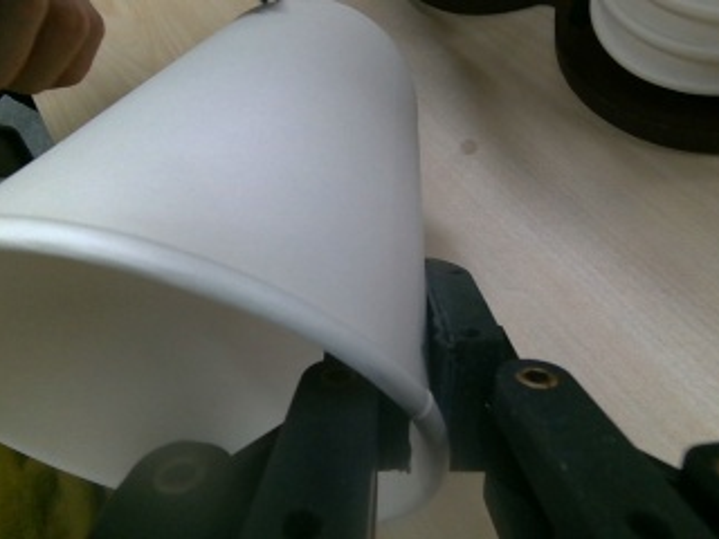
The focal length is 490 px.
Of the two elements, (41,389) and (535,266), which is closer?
(41,389)

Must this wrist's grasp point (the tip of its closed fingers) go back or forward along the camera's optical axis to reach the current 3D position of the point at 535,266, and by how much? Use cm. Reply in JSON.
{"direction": "forward", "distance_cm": 4.8}

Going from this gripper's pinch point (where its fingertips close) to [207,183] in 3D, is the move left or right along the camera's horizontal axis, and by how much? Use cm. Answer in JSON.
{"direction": "left", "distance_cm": 2.9}

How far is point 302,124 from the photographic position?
0.243ft

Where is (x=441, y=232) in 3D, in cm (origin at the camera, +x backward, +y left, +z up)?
(-17.6, -3.0, 1.3)

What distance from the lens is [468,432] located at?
7.1 cm

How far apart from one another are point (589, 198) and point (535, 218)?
18 mm

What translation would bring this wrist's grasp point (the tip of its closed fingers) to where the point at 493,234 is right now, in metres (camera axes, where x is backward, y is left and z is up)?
(-0.057, -0.036, 0.018)

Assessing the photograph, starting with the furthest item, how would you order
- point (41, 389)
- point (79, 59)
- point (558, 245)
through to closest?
point (79, 59), point (558, 245), point (41, 389)

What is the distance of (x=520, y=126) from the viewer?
178 millimetres

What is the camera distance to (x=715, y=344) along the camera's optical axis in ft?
0.448

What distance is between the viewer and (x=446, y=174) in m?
0.183

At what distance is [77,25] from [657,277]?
20.8 cm

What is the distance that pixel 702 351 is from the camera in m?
0.137

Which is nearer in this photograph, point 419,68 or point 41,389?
point 41,389

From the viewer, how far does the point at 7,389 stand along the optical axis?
0.089 meters

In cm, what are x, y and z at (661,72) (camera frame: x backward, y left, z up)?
(-14.2, -8.9, 5.8)

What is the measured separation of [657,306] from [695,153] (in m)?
0.052

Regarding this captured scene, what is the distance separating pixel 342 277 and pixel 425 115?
14.8 cm

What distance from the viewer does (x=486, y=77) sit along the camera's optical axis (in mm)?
190

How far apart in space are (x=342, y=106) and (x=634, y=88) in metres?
0.121

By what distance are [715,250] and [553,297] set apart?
0.048 m

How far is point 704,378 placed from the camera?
0.135 m

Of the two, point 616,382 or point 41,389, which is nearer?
point 41,389

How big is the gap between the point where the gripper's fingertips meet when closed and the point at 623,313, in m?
0.079

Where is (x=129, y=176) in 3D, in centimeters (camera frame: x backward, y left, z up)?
(-5.8, 2.7, 1.1)

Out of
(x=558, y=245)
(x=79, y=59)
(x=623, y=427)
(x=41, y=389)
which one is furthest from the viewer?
(x=79, y=59)
